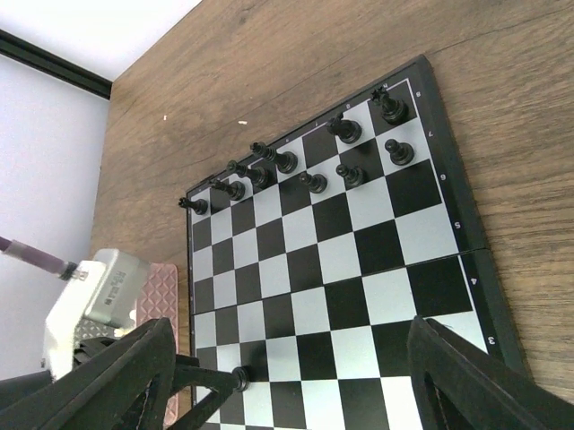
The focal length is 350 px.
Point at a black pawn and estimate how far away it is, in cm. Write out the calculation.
Pixel: (401, 151)
Edge pixels: (395, 163), (401, 142)
Size in the image = sqrt((401 - 395)^2 + (163 - 142)^2) = 22 px
Physical size: about 1.4 cm
Distance = focal length * physical size / size in the image = 350 * 1.4 / 22 = 22.3 cm
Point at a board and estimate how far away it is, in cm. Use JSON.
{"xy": [309, 284], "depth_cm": 26.6}
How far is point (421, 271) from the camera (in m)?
0.214
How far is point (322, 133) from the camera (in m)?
0.287
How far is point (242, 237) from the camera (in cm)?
32.5
